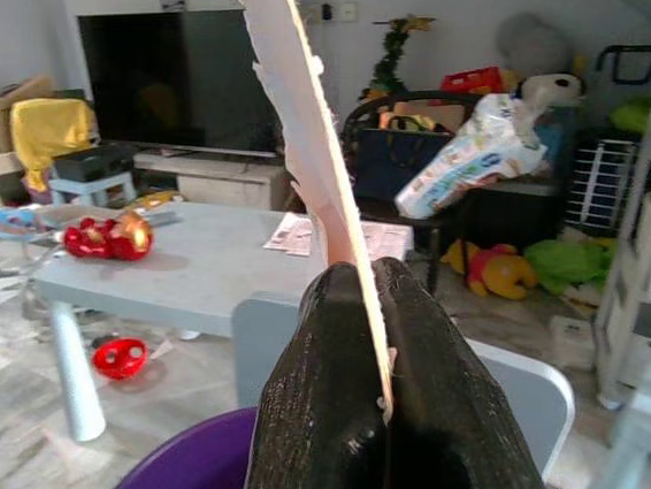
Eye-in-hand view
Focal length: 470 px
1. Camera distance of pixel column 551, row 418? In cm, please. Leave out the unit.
45
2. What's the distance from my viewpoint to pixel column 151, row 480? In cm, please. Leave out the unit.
40
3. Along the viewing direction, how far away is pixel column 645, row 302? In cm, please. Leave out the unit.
112
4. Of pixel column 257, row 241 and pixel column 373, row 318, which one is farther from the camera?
pixel column 257, row 241
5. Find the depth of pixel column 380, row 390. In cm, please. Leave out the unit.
6
